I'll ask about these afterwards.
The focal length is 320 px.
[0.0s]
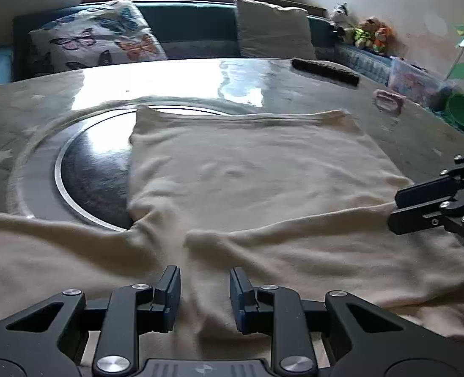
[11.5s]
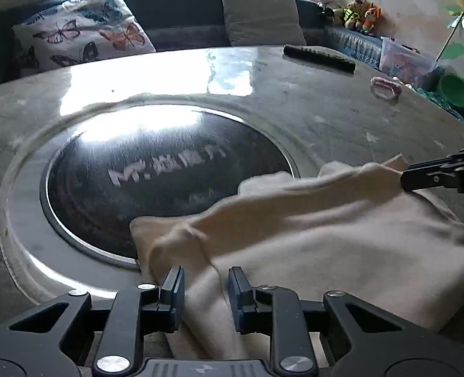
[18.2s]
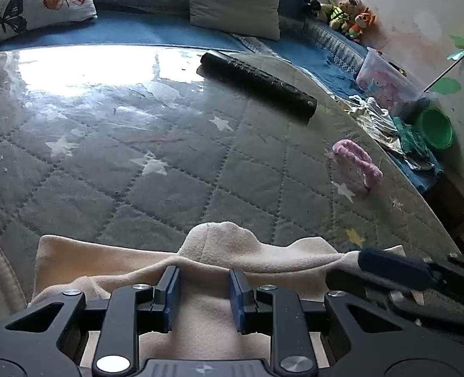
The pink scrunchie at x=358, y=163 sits 33.3 centimeters from the camera.
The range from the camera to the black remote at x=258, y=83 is 39.7 centimeters.
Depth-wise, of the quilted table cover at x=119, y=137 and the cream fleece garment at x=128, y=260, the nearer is the cream fleece garment.
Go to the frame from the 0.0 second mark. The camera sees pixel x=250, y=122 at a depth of 38.2 centimeters.
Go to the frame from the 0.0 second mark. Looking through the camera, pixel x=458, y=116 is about 156.2 centimeters away.
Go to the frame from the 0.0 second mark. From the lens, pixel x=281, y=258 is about 20.4 centimeters away.
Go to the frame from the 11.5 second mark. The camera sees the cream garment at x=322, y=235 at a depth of 20.4 centimeters.
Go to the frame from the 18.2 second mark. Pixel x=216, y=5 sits 153.8 centimeters from the camera.
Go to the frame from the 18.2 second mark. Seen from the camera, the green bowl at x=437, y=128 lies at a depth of 146.3 centimeters.
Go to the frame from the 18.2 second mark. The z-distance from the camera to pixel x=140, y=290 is 10.1 centimeters.
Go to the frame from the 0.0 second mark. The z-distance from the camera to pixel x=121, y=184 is 26.1 centimeters.
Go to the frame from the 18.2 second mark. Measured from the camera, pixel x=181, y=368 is 5.8 centimeters away.
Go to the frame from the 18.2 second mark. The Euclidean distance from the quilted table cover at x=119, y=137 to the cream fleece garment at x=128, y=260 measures 12.3 centimeters.
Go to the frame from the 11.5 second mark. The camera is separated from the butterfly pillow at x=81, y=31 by 123.6 centimeters.
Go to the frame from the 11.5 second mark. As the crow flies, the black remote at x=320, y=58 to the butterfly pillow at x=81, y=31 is 116.9 centimeters.
